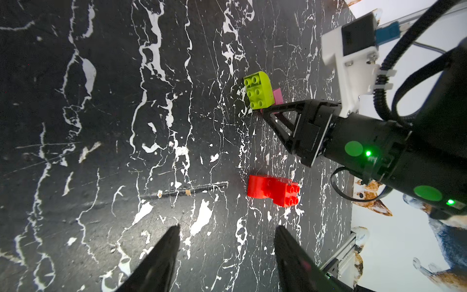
Q: Set the gripper width for the lime green brick at <256, 82>: how wide is it (m)?
A: approximately 0.037 m
Q: Need depth of the lime green brick at <256, 82> from the camera. In m, please.
A: approximately 0.228 m
